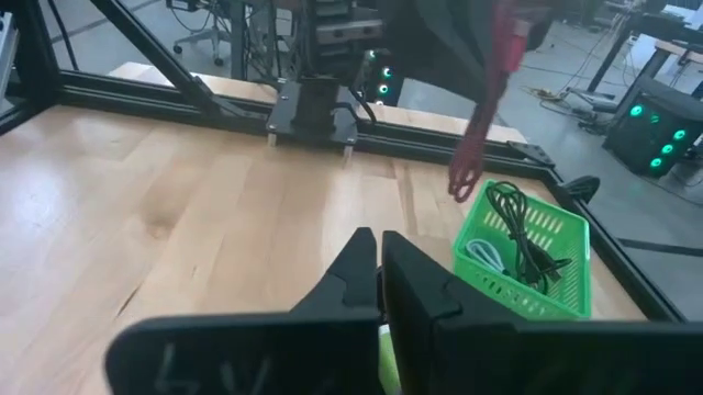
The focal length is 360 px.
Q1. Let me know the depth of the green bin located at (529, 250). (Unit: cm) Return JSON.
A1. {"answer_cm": 36.0}

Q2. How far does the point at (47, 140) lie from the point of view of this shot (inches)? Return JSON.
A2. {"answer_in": 16.2}

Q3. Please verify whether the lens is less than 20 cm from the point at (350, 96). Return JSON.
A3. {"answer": false}

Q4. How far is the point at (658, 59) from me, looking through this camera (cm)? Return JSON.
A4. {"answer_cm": 311.0}

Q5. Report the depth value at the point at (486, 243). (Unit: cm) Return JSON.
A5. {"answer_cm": 38.7}

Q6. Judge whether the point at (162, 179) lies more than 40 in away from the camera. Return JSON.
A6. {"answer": false}

